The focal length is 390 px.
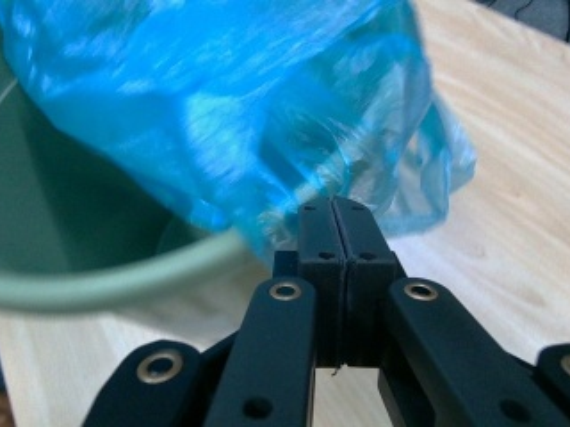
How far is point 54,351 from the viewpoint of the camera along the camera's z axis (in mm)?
306

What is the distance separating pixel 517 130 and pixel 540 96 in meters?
0.051

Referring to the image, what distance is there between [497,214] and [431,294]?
278mm

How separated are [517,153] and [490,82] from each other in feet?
0.303

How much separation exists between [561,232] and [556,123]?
11.5 centimetres

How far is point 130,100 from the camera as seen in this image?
0.160m

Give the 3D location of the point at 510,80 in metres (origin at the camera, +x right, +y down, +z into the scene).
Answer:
(0.225, -0.133, 0.380)

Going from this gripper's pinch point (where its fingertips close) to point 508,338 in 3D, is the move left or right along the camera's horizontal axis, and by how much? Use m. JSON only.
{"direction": "right", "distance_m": 0.141}

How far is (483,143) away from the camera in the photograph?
34.5cm

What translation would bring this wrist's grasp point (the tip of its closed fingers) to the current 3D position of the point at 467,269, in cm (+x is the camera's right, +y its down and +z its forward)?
(12.7, 3.6, 17.6)

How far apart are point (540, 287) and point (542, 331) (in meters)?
0.032

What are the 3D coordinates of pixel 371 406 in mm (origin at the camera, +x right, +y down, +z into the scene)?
(56, 126, 250)

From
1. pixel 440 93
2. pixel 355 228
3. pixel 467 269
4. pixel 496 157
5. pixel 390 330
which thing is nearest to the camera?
pixel 390 330

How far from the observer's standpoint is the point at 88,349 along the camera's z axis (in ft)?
0.992

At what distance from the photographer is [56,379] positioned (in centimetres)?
29.4

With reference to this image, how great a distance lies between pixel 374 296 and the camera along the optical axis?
7.8 cm

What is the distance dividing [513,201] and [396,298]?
0.966 feet

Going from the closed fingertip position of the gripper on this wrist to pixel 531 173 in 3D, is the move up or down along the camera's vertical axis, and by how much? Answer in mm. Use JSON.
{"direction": "up", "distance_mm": 40}

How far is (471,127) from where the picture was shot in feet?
1.172

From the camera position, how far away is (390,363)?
2.98 inches

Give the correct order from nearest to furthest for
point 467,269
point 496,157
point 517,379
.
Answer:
1. point 517,379
2. point 467,269
3. point 496,157

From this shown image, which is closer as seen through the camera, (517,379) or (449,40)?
(517,379)

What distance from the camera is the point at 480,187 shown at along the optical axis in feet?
1.058

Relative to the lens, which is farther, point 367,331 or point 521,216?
point 521,216

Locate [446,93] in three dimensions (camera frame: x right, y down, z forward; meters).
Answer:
(0.162, -0.121, 0.384)

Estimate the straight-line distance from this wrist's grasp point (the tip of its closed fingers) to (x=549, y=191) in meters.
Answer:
0.287

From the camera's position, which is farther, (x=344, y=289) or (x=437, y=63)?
(x=437, y=63)
